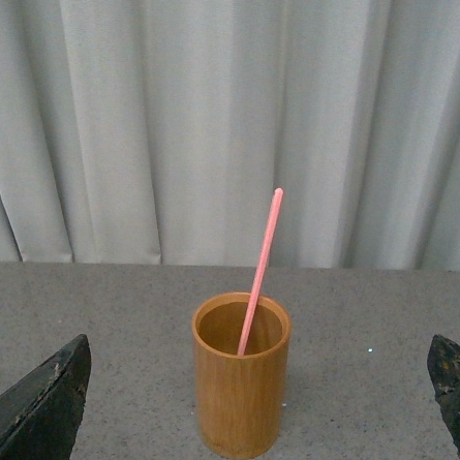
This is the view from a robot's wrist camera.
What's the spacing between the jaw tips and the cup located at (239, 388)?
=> about 238 mm
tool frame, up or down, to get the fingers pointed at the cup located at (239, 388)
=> down
